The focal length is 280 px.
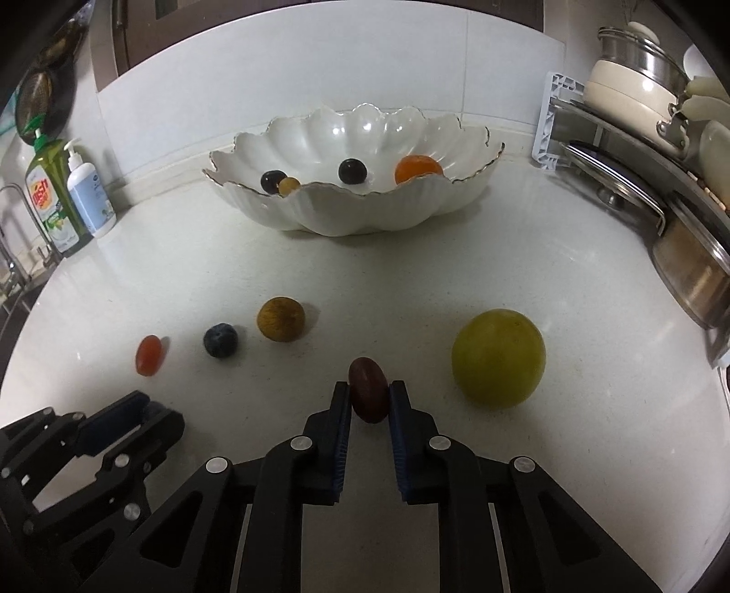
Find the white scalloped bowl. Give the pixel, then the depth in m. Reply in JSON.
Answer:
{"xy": [365, 214], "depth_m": 0.168}

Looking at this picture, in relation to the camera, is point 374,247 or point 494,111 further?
point 494,111

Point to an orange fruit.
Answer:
(418, 168)

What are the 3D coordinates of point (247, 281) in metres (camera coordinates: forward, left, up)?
(0.198, 0.092, 0.025)

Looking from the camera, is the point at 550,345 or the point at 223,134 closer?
the point at 550,345

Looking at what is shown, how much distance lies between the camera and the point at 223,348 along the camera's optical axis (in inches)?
5.90

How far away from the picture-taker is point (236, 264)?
21.1 centimetres

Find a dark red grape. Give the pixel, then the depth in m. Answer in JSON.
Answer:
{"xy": [368, 388], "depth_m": 0.117}

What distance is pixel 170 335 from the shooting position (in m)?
0.168

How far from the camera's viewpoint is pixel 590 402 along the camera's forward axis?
126 mm

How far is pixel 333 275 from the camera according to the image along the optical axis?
196 mm

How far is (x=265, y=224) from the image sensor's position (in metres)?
0.199

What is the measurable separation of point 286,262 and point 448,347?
0.134 m

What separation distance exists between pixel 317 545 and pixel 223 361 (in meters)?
0.117

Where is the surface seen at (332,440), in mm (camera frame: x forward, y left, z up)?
(82, 12, -40)

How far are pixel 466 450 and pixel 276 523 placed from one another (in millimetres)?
57

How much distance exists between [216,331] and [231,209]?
0.189 metres

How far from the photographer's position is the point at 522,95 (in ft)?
0.983

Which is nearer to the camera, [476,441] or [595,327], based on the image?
[476,441]

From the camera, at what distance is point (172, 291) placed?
0.645 feet

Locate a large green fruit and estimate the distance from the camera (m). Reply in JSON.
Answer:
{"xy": [498, 356], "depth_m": 0.109}
